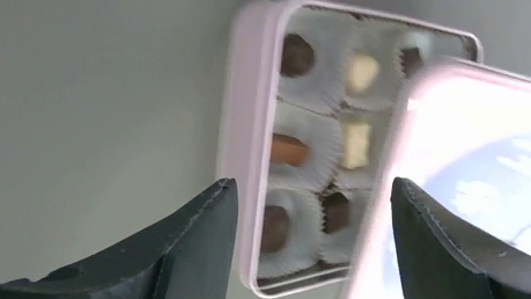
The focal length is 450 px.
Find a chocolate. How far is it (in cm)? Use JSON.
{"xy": [297, 57], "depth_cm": 31.7}
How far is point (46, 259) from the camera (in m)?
0.260
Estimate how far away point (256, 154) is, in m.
0.270
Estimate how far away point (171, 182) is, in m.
0.291
